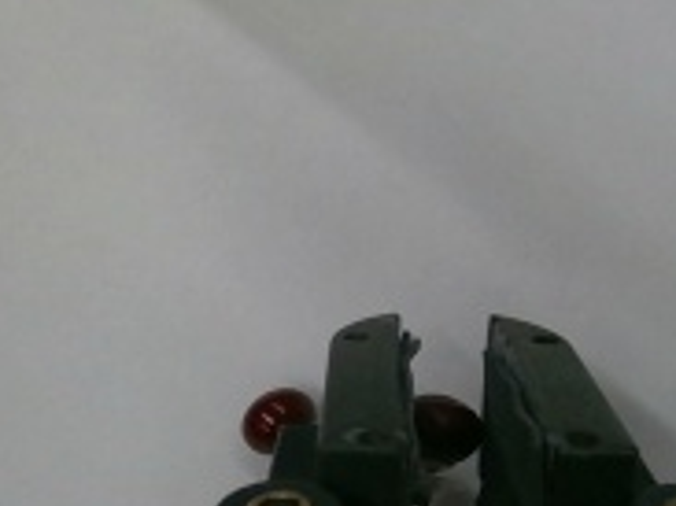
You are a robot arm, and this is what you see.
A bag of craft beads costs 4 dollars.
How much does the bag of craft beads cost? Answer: The bag of craft beads costs 4 dollars.
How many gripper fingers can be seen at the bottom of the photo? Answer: Two fingers
How far from the camera would you say the spot at (264, 445) is? No need to be exact. Reply in plain English. Answer: The depth of the spot at (264, 445) is 119 mm.
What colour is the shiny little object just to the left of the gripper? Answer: It is dark red.
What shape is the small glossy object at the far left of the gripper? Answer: Round or oval
